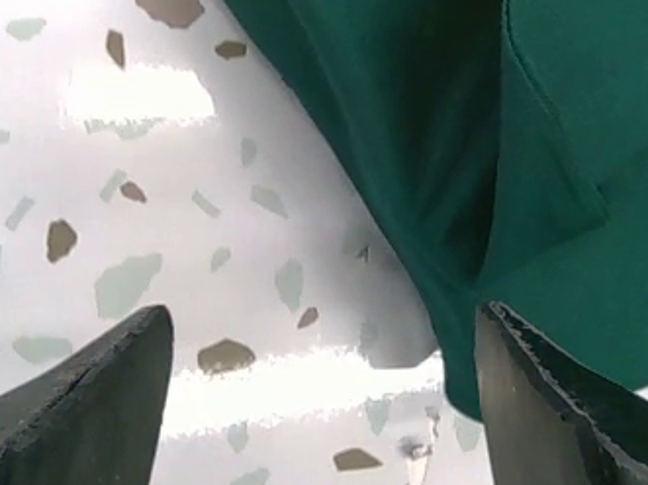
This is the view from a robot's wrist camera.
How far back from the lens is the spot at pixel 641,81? 21.6 cm
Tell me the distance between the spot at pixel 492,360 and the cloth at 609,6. 13.4 cm
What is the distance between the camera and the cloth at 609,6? 21.4 cm
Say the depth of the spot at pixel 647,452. 7.7 cm
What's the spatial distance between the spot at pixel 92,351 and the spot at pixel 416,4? 14.8 cm
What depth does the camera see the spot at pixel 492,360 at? 13.0 cm
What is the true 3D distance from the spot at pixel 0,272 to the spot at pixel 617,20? 19.4 cm
